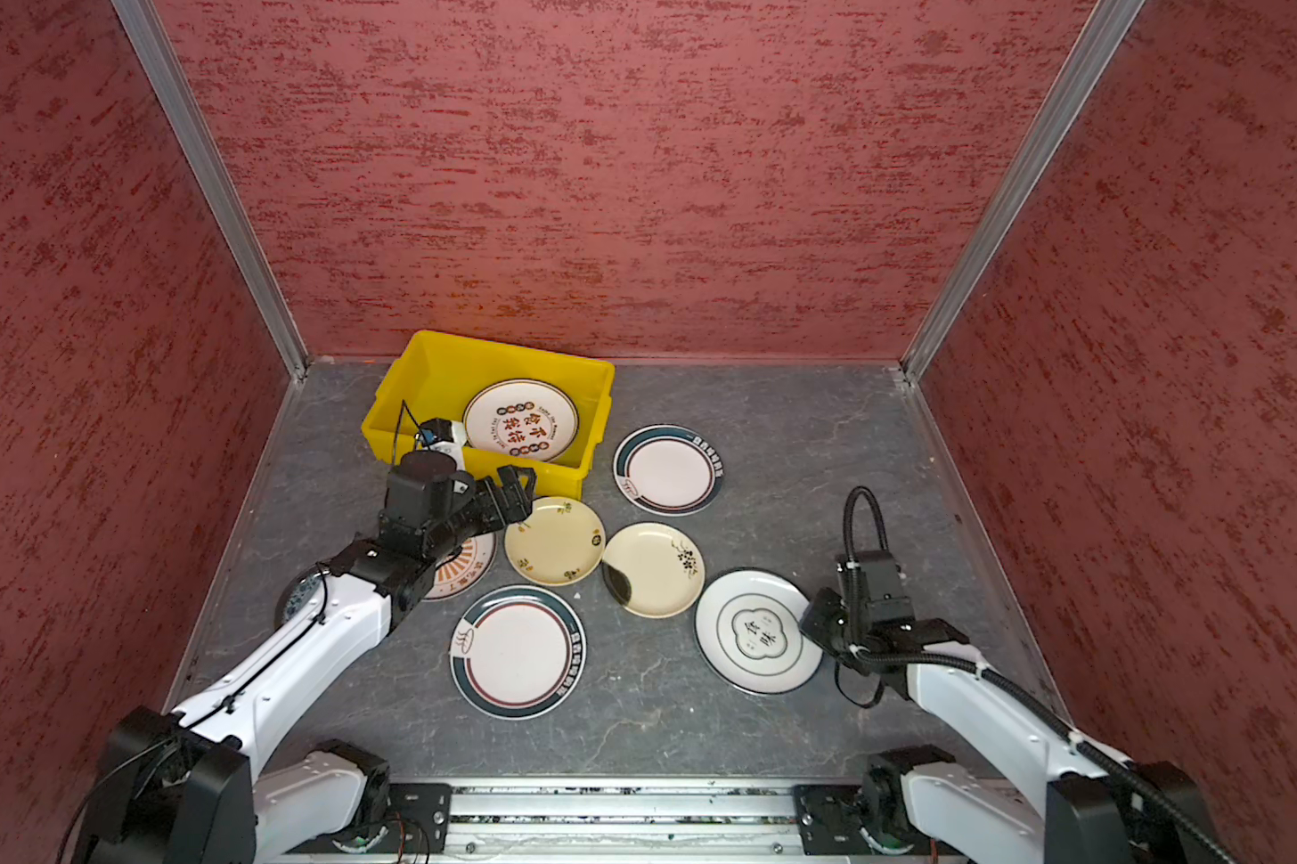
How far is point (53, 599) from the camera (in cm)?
69.0
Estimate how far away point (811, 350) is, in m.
1.270
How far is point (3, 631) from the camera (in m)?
0.626
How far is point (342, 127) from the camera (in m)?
0.929
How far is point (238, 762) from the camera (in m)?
0.409
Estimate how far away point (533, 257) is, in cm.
109.6
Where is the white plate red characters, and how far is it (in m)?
(520, 419), 1.130 m
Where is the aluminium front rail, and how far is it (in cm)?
(493, 821), 76.3 cm
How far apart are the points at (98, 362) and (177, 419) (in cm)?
16.8
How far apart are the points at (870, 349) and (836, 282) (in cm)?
20.8
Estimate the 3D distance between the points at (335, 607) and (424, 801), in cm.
35.5
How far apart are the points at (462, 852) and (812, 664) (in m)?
0.496
